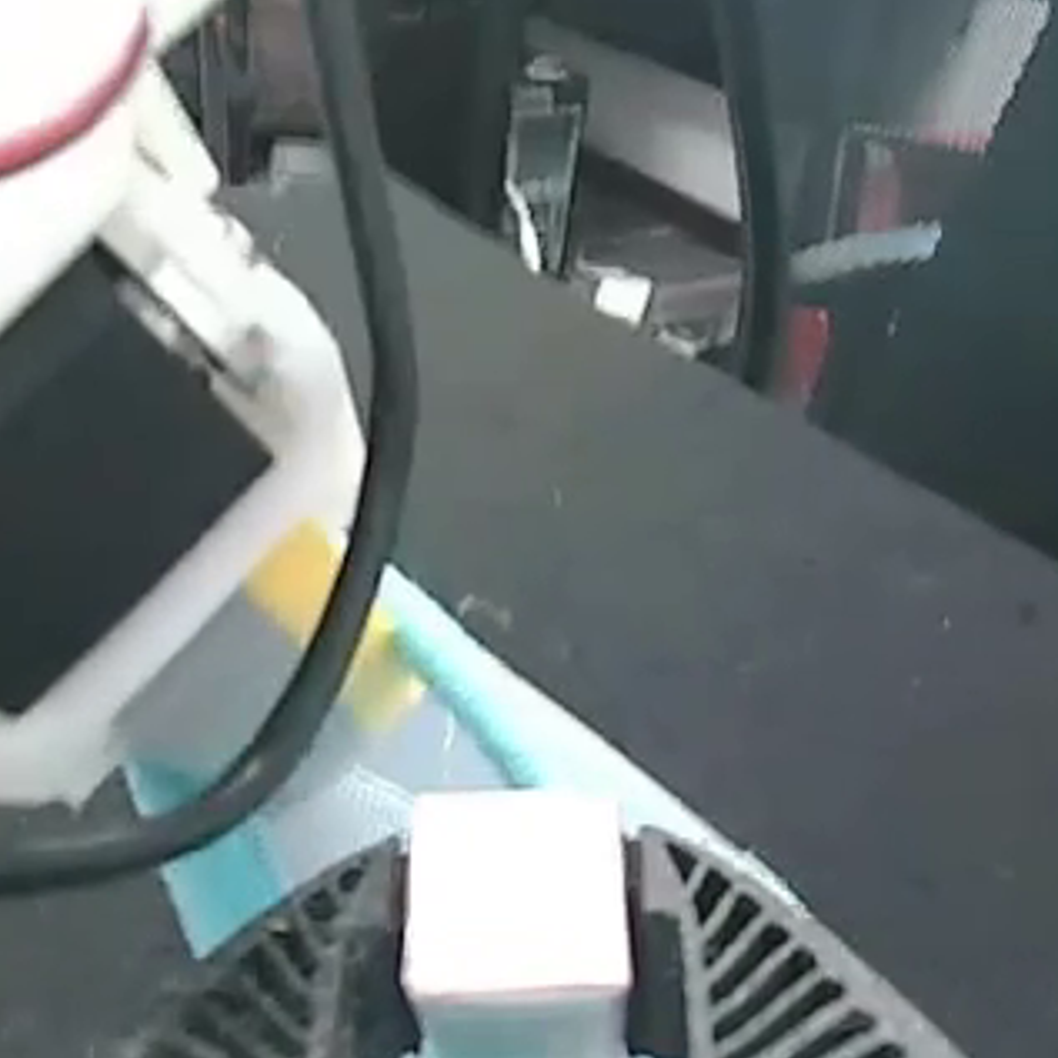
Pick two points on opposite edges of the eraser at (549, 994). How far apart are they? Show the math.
Physical size ≈ 1.7 cm
Edge pixels: (405, 994), (629, 994)
Size in pixels = 629 - 405 = 224 px
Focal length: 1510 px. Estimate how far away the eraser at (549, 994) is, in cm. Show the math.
Depth = focal length * physical size / size in pixels = 1510 * 1.7 / 224 = 11.5 cm
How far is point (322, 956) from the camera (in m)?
0.11
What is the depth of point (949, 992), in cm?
34.0
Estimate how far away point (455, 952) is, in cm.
12.0
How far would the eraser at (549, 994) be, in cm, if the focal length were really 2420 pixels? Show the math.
Depth = focal length * physical size / size in pixels = 2420 * 1.7 / 224 = 18.4 cm
